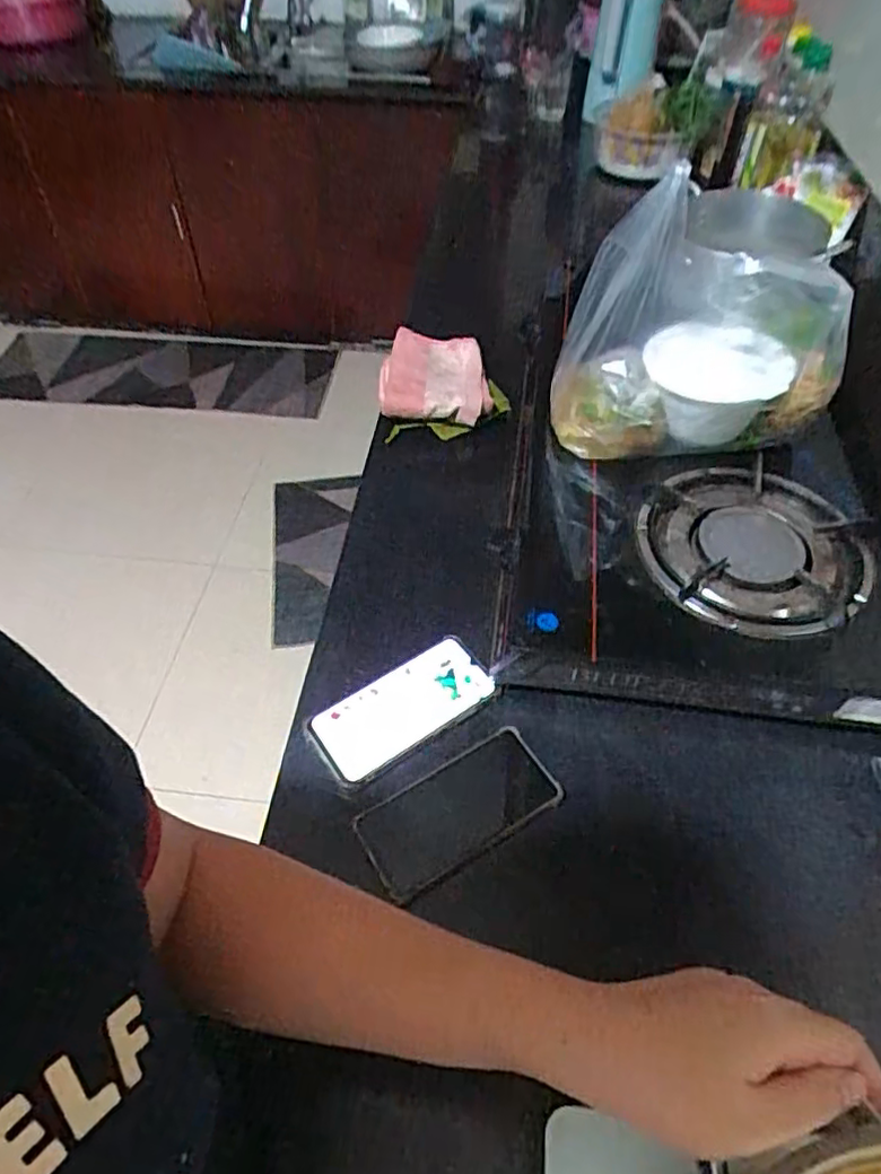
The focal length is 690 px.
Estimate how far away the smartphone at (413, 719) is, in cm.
61.8
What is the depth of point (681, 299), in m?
0.590
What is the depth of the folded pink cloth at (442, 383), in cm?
91.3
